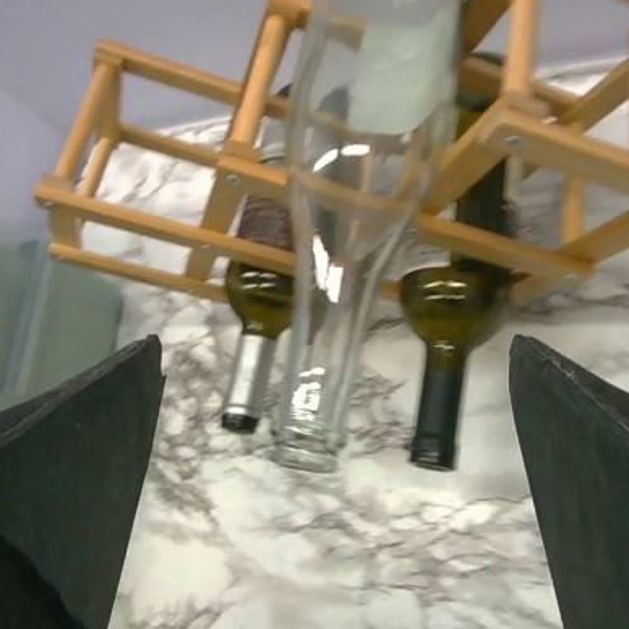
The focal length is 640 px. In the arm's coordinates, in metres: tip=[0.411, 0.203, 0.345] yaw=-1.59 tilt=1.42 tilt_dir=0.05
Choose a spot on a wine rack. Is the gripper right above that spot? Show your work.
Wine rack: at (613, 158)
Where the gripper would land: (578, 536)
Error right in the picture ≈ 0.073 m
Error up in the picture ≈ 0.121 m
Picture right, in the arm's axes = (cos(yaw), sin(yaw)) = (cos(-1.59), sin(-1.59)) = (-0.019, -1.000)
Picture up, in the arm's axes = (-sin(yaw), cos(yaw)) = (1.000, -0.019)
Move = error right * picture right + error up * picture up = 0.073 * (-0.019, -1.000) + 0.121 * (1.000, -0.019) = (0.120, -0.075) m
Goal = tip + move = (0.411, 0.203) + (0.120, -0.075) = (0.531, 0.128) m
Distance to move = sqrt(0.120^2 + (-0.075)^2) = 0.142 m
Lined up (within 0.02 m)? 0.142 >= 0.02, so no
